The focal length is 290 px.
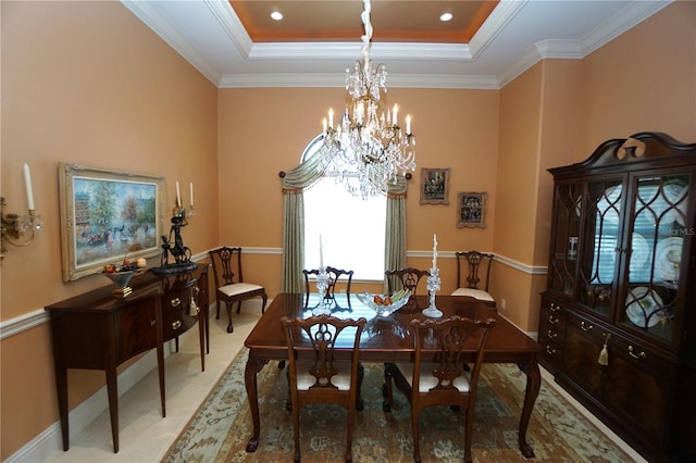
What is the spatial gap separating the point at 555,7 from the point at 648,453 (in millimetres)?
3494

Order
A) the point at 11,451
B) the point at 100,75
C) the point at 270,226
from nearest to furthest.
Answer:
the point at 11,451, the point at 100,75, the point at 270,226

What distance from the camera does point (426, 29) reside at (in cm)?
335

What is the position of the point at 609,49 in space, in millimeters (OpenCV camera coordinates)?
(2547, -1774, 2830)

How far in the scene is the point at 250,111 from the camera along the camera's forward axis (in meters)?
4.18

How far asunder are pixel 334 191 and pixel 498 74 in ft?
8.89

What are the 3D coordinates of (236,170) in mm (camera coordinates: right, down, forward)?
(-1635, -901, 4262)

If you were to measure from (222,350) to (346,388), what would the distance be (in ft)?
6.46

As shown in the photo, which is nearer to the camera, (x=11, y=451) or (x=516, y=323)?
(x=11, y=451)

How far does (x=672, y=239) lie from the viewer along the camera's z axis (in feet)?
6.16

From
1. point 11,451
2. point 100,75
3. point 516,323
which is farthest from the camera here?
point 516,323

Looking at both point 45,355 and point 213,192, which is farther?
point 213,192

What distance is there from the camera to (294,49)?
3.54m

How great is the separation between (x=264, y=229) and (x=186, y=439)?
2728 millimetres

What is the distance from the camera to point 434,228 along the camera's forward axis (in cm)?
422

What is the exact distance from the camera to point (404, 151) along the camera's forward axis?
13.3 ft

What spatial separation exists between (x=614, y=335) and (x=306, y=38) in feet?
13.9

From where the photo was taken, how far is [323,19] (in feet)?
10.4

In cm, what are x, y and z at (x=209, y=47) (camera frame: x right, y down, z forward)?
(-159, -211, 333)

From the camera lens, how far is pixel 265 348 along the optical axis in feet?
6.04

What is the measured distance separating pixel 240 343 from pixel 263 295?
2.51 feet

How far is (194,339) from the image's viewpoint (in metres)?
3.47

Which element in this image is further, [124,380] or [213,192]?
[213,192]
